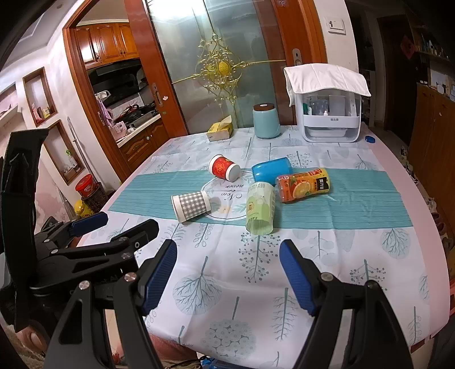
To avoid crossing, the arm entering from the image's right edge should take which object, the grey checked paper cup at (188, 205) or the blue plastic cup at (267, 171)?
A) the blue plastic cup
B) the grey checked paper cup
A
To have a horizontal scan of the image reach the grey checked paper cup at (188, 205) before the blue plastic cup at (267, 171), should it begin at the left or right edge?
A) left
B) right
A
Which is horizontally closer to the image's right edge, the red paper cup at (221, 167) or the orange juice bottle at (299, 185)?
A) the red paper cup
B) the orange juice bottle
B
